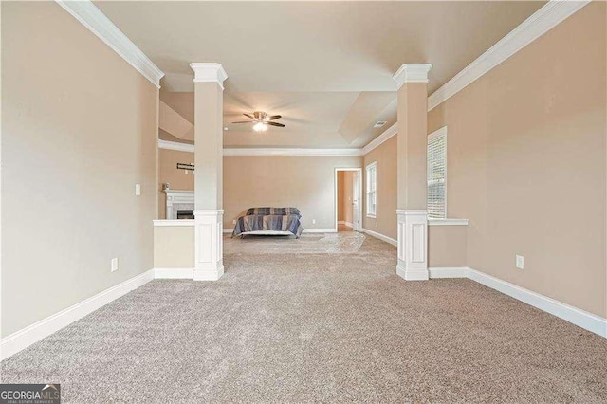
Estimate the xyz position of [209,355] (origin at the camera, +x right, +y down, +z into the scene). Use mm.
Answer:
(-567, 921, 1726)

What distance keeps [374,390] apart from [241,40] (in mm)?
3049

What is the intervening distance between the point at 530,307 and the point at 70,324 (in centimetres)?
378

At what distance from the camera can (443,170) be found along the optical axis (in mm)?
4215

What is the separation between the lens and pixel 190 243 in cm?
349

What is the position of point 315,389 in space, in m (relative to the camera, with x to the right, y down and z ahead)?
(0.06, 0.92, 1.41)

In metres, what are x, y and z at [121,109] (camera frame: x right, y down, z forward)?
(-1.83, -0.93, 2.89)

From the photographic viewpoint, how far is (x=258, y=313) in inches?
94.6

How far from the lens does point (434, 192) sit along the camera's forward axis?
4469 millimetres

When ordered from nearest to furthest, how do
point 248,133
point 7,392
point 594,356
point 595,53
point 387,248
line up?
point 7,392, point 594,356, point 595,53, point 387,248, point 248,133

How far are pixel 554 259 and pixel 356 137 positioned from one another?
5370 millimetres

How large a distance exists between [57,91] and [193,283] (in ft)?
7.15

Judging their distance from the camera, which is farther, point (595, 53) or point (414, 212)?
point (414, 212)

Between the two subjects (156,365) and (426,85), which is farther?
(426,85)

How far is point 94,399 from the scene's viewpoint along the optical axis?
1.33 meters

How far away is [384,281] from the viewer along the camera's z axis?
11.1 ft

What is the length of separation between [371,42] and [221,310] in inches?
115

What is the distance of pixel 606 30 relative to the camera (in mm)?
1985

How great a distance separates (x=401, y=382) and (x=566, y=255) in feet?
6.11

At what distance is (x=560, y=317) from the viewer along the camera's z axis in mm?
2305

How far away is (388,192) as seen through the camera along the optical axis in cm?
673

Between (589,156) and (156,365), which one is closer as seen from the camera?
(156,365)

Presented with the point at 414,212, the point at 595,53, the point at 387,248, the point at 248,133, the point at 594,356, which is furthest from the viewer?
the point at 248,133
